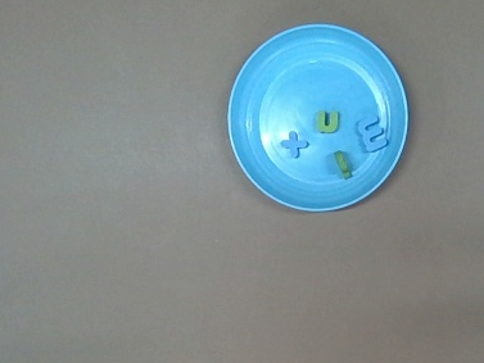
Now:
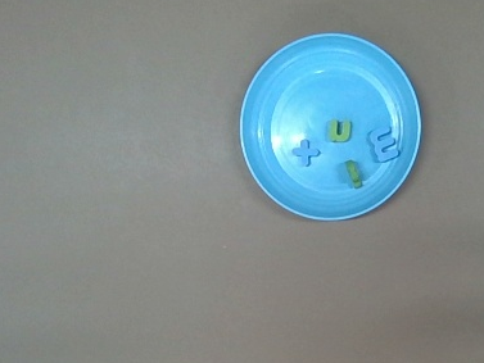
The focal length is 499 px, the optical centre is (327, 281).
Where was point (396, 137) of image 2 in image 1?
[383, 127]
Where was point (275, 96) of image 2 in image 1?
[262, 89]
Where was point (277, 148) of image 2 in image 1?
[266, 140]
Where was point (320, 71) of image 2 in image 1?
[306, 62]
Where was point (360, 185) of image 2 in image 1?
[349, 175]
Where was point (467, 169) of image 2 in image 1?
[457, 157]
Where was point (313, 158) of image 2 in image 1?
[302, 150]
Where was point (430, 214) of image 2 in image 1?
[421, 203]
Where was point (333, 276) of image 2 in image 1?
[325, 268]
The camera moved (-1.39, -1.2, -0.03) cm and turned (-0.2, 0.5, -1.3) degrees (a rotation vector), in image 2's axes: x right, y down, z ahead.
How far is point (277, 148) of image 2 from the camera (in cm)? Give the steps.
In image 1: (266, 140)
Lens distortion: small
Without the rotation = (266, 140) rotated by (0.2, -0.5, 1.3) degrees = (265, 137)
Parallax in x = 265 − 277 = -12 px
Pixels from centre = 265 − 327 = -62 px
Depth = (focal length × move right − pixels from centre × move ahead) ÷ parallax = (499 × (-1.39) − (-62) × (-0.03)) ÷ (-12) = (-693.61 − 1.86) ÷ (-12) = -695.47 ÷ (-12) = 58.0 cm
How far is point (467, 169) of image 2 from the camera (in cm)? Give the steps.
In image 1: (457, 157)
Lens distortion: small
Without the rotation = (457, 157) rotated by (0.2, -0.5, 1.3) degrees = (455, 158)
Parallax in x = 455 − 467 = -12 px
Pixels from centre = 455 − 327 = 128 px
Depth = (focal length × move right − pixels from centre × move ahead) ÷ parallax = (499 × (-1.39) − 128 × (-0.03)) ÷ (-12) = (-693.61 − (-3.84)) ÷ (-12) = -689.77 ÷ (-12) = 57.5 cm
